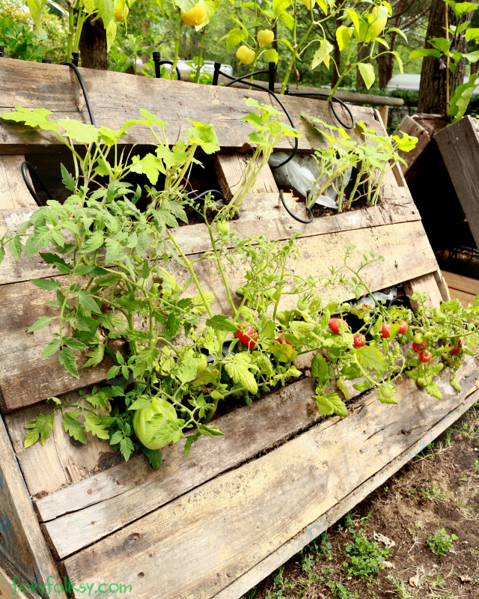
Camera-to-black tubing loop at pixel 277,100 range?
1.185 m

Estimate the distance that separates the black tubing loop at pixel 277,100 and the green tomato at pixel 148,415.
0.721 m

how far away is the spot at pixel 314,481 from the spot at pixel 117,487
0.324 m

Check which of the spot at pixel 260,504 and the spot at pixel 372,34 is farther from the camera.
the spot at pixel 372,34

